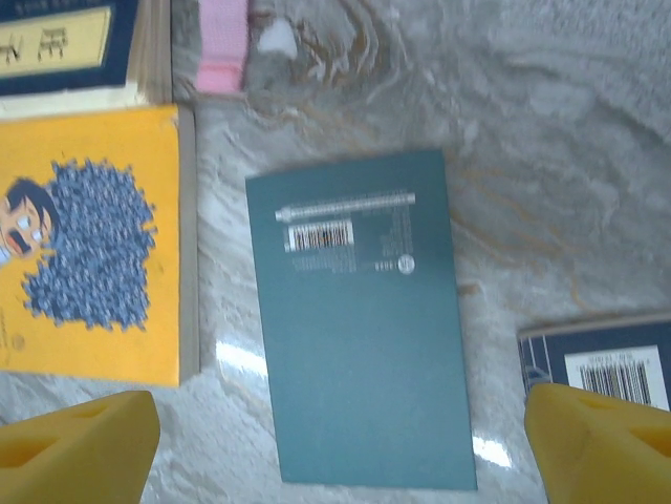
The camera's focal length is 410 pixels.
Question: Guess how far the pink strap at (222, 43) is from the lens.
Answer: Roughly 21 cm

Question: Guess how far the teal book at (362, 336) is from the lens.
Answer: Roughly 19 cm

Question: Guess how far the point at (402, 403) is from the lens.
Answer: Roughly 19 cm

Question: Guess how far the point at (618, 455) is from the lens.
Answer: Roughly 6 cm

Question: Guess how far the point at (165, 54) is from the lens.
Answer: Roughly 21 cm

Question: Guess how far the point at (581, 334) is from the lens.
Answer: Roughly 17 cm

